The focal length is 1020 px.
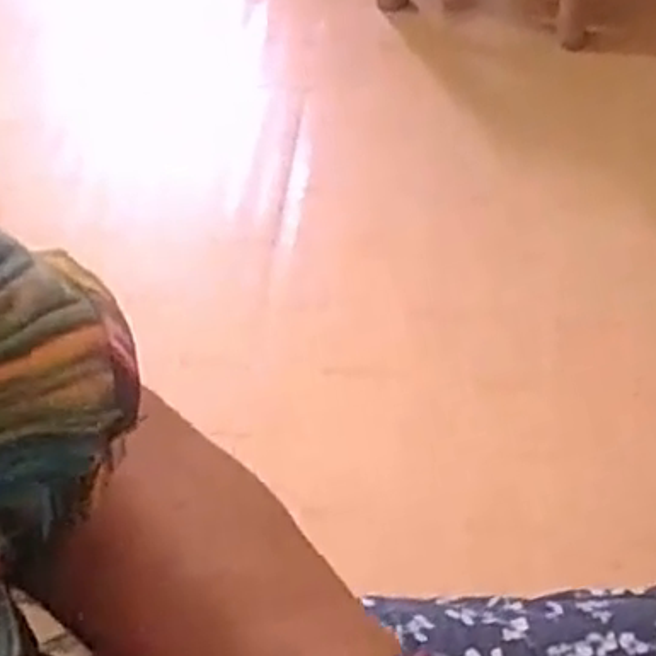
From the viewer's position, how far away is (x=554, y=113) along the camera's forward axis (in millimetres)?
1333

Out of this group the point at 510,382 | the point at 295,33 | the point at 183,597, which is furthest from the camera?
the point at 295,33

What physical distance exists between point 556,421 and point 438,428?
0.406ft

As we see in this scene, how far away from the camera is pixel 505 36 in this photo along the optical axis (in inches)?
51.80

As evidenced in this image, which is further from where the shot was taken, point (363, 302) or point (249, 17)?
point (249, 17)

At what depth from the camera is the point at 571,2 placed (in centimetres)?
126.2

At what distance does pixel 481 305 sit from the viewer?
110.7 cm

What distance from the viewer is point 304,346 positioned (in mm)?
1133

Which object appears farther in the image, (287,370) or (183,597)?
(287,370)

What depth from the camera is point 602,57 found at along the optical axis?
1.276 metres

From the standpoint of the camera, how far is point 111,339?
0.263 meters

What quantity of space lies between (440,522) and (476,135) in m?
0.587

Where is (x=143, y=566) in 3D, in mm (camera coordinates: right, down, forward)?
(-49, 64, 282)

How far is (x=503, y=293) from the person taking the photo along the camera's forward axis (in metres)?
1.097

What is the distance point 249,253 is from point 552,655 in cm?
77.0

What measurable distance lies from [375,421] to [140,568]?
0.823 m

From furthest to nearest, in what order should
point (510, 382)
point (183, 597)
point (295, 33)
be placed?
1. point (295, 33)
2. point (510, 382)
3. point (183, 597)

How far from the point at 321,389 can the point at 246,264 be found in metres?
0.172

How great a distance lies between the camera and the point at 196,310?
1163 mm

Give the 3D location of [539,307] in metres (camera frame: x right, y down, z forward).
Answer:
(0.228, -0.022, 1.082)

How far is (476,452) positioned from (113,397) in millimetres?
837

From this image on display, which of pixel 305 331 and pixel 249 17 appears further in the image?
pixel 249 17

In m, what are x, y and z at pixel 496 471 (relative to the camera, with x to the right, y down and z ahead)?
(0.175, 0.148, 1.049)
